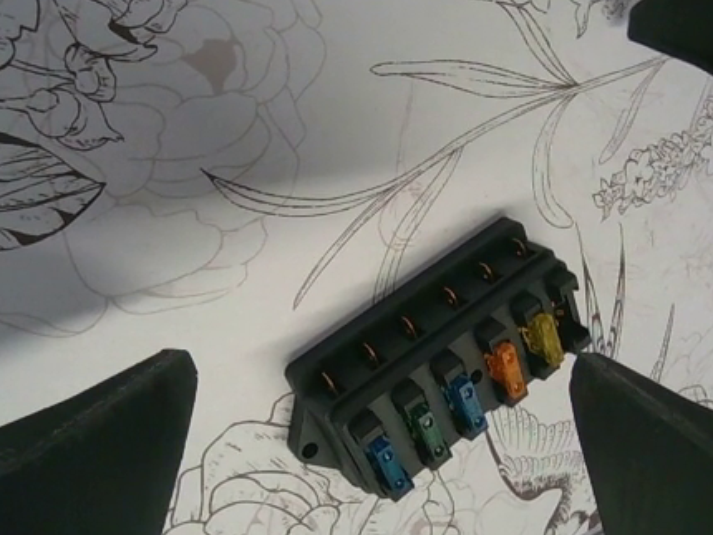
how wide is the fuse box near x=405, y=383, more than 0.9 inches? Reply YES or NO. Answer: YES.
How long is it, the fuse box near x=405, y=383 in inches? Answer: 4.1 inches.
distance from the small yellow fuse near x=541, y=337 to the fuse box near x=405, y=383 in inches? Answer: 1.8 inches.
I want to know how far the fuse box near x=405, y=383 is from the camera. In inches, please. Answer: 7.4 inches.
